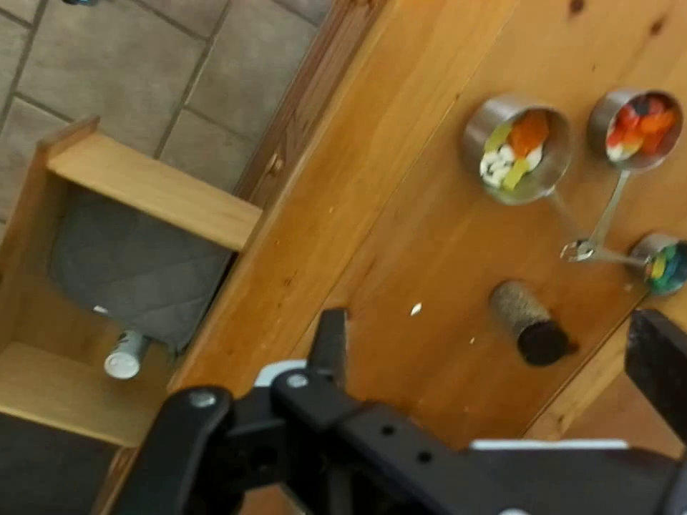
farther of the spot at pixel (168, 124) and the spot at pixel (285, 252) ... The spot at pixel (168, 124)
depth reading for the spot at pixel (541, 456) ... 89 mm
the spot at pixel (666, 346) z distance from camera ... 131 mm
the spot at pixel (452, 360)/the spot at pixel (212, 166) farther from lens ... The spot at pixel (212, 166)
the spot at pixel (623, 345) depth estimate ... 538 mm
